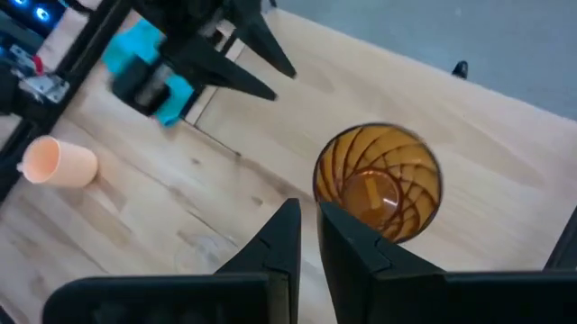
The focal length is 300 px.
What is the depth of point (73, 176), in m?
0.55
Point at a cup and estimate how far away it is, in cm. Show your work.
Pixel: (59, 163)
Endpoints: (52, 184), (66, 143)
Size in the image = sqrt((66 - 52)^2 + (184 - 143)^2) = 43 px
True size: about 7.7 cm
Depth = focal length * true size / size in the image = 300 * 7.7 / 43 = 53.7 cm
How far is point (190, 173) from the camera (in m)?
0.55
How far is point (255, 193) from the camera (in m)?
0.51
